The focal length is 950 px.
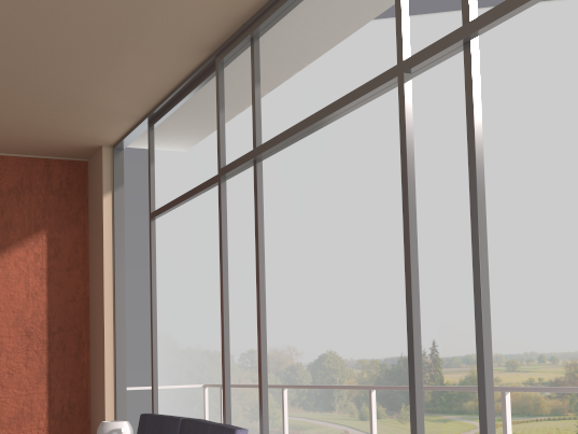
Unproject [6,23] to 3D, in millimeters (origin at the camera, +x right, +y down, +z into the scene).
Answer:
(-1553, -1065, 5511)

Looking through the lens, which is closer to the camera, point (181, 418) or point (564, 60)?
point (181, 418)

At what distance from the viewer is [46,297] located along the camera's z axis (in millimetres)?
8585

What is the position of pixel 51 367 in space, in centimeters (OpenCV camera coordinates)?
(-209, 133, 851)

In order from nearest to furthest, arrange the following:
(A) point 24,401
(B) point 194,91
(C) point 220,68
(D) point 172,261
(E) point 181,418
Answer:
(E) point 181,418, (C) point 220,68, (B) point 194,91, (A) point 24,401, (D) point 172,261

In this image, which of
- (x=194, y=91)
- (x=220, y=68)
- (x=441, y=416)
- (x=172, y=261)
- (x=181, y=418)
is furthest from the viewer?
(x=172, y=261)

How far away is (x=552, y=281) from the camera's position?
77.1 ft

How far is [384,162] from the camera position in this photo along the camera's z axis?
82.5 feet

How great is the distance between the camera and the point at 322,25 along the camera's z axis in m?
5.58

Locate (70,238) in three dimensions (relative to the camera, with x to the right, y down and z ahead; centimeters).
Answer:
(-195, 20, 875)

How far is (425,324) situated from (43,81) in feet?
61.5

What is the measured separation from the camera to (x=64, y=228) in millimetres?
8749

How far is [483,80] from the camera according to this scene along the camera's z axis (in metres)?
24.7

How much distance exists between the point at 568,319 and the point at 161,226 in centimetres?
1122

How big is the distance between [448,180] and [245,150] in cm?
561

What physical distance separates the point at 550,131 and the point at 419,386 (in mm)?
21463

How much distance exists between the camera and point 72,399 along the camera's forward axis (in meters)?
8.53

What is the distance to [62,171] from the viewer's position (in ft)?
28.9

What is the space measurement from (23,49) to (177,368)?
815 inches

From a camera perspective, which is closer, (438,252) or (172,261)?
(438,252)

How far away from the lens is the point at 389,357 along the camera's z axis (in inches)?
960

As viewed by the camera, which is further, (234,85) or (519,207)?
(519,207)

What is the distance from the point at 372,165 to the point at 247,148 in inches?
139
